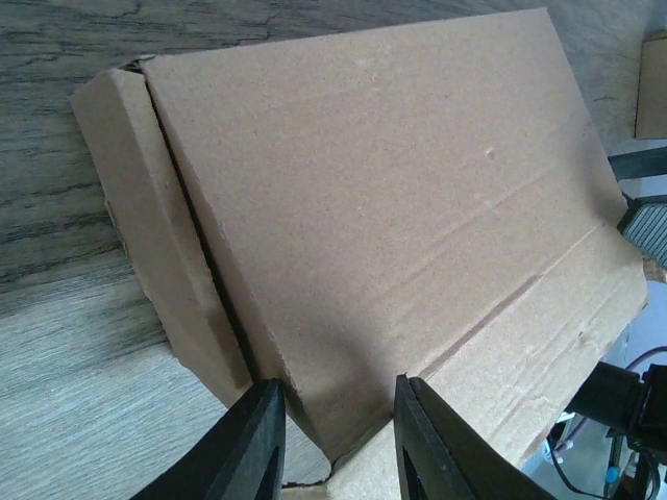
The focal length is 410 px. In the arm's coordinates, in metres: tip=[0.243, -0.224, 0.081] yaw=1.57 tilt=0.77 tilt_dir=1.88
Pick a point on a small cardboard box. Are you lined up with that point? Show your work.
Small cardboard box: at (401, 198)
Spot straight below the gripper: (340, 402)
Offset right in the image ≈ 0.030 m
Offset up in the image ≈ 0.045 m
Image right, in the arm's axes = (cos(yaw), sin(yaw)) = (cos(1.57), sin(1.57)) = (0.001, 1.000)
Image up, in the arm's axes = (-sin(yaw), cos(yaw)) = (-1.000, 0.001)
Move = offset right × image right + offset up × image up = 0.030 × (0.001, 1.000) + 0.045 × (-1.000, 0.001) = (-0.045, 0.030) m
New position = tip + move = (0.243, -0.224) + (-0.045, 0.030) = (0.198, -0.194) m
Distance to move = √((-0.045)² + 0.030²) = 0.054 m
Lined up (within 0.02 m)? 0.054 ≥ 0.02, so no
